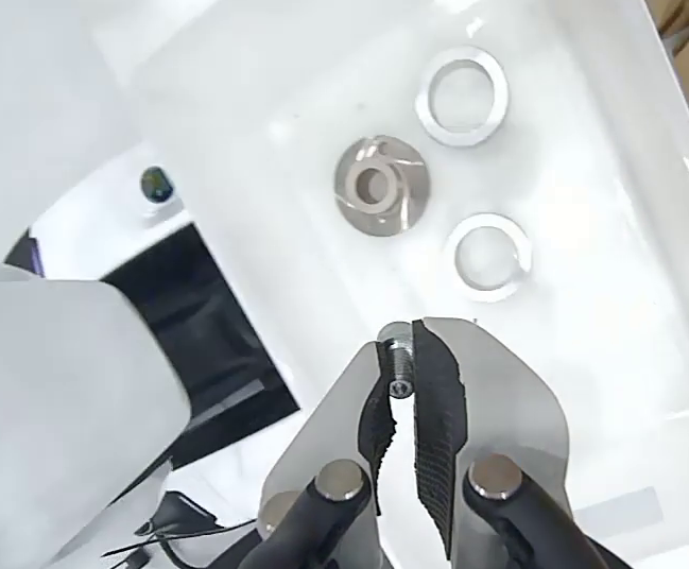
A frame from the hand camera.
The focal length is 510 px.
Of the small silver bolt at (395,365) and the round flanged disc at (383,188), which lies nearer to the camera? For the small silver bolt at (395,365) versus the round flanged disc at (383,188), closer to the camera is the small silver bolt.
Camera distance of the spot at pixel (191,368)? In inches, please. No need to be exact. The range from the camera to the spot at pixel (191,368) is 32 inches.
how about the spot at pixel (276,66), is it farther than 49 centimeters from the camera No.
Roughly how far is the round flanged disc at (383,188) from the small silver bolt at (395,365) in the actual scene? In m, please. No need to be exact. Between the round flanged disc at (383,188) and the small silver bolt at (395,365), the distance is 0.18 meters.
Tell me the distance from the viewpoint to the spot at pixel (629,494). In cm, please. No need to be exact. In this image, the depth of the spot at pixel (629,494) is roughly 28 centimeters.
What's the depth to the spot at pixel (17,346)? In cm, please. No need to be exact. The camera is separated from the spot at pixel (17,346) by 35 centimeters.
